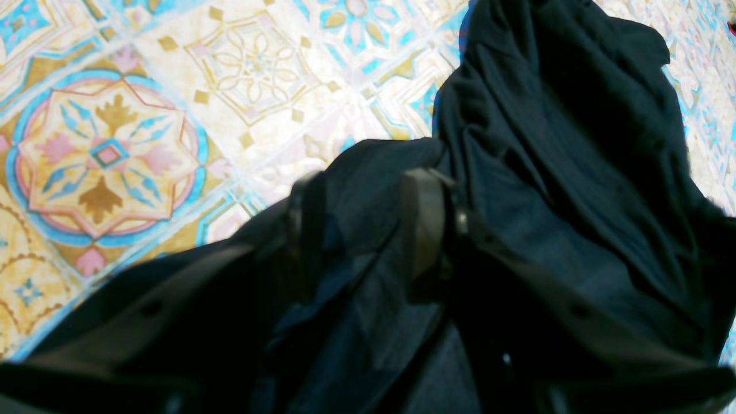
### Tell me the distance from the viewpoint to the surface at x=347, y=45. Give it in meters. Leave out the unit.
0.21

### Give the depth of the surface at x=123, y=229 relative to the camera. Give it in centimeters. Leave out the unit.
15

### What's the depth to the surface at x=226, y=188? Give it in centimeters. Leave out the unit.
17

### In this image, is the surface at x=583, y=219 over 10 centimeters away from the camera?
Yes.

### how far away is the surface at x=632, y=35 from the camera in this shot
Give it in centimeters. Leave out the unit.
31

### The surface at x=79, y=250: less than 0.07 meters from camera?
No.

